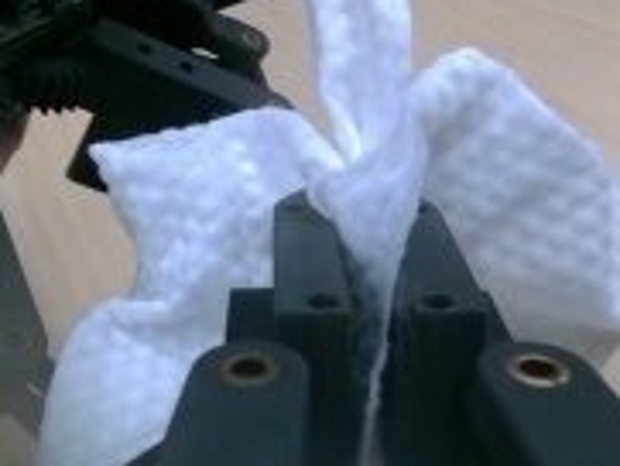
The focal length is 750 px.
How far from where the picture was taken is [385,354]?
0.273ft

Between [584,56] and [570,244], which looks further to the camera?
[584,56]

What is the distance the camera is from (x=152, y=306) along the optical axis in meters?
0.097

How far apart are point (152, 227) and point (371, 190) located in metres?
0.032

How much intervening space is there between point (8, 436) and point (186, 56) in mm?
187

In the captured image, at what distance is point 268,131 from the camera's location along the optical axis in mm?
112

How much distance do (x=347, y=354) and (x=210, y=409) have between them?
17 mm

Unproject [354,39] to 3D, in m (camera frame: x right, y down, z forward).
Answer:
(0.007, -0.032, 0.120)

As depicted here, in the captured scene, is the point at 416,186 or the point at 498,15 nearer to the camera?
the point at 416,186

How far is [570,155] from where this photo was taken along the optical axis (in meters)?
0.098

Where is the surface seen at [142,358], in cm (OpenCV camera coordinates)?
(-2.2, 1.6, 9.6)

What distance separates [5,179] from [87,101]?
26.5 centimetres

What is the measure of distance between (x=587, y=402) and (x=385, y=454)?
2.5 cm

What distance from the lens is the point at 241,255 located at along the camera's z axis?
3.91 inches

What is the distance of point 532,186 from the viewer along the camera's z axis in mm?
98

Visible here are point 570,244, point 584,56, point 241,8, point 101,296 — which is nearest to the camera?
point 570,244

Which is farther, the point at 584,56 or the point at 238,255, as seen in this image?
the point at 584,56

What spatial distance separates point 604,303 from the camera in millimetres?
98

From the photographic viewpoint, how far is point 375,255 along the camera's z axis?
0.297 feet

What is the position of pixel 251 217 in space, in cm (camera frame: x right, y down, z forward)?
(-0.8, -0.2, 10.1)

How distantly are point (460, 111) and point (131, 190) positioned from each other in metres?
0.047

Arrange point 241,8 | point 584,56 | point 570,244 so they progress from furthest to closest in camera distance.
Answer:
point 241,8, point 584,56, point 570,244

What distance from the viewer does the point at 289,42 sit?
47.9 cm
